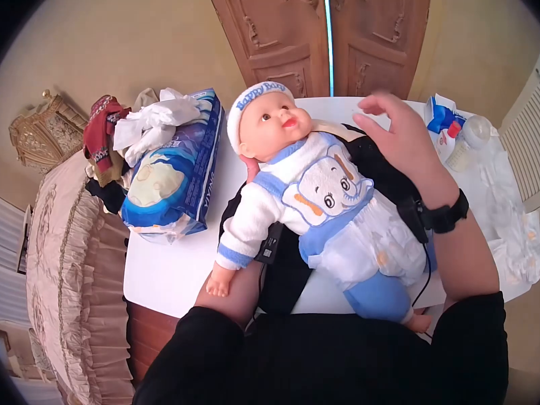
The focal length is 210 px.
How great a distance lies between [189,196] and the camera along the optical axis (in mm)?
383

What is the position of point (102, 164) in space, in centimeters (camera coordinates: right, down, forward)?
(-73.0, -17.2, 67.2)

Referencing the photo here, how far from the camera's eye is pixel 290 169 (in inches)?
11.53

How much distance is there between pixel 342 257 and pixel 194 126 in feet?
1.34

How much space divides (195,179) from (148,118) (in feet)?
0.57

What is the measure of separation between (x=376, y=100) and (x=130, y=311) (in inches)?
70.97

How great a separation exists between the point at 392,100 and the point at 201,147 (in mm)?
376

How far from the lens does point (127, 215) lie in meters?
0.33

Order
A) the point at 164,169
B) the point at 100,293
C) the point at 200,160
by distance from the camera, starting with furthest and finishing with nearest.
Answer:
the point at 100,293, the point at 200,160, the point at 164,169

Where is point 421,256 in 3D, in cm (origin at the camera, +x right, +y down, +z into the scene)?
(24.0, 8.5, 25.8)

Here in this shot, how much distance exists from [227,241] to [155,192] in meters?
0.17

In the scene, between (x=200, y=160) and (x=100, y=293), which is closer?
(x=200, y=160)

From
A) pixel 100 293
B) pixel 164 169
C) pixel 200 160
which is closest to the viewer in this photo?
pixel 164 169

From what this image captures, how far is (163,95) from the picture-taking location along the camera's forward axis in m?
0.46

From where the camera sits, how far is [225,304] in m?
0.29

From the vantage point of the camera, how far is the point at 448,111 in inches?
13.79

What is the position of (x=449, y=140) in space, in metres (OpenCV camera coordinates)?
(0.379, -0.140, 0.304)

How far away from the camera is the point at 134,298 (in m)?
0.43

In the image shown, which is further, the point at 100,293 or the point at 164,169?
the point at 100,293

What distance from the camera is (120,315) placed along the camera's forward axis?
1.07 metres

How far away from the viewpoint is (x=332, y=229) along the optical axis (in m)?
0.29

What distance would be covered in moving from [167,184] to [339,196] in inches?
11.58
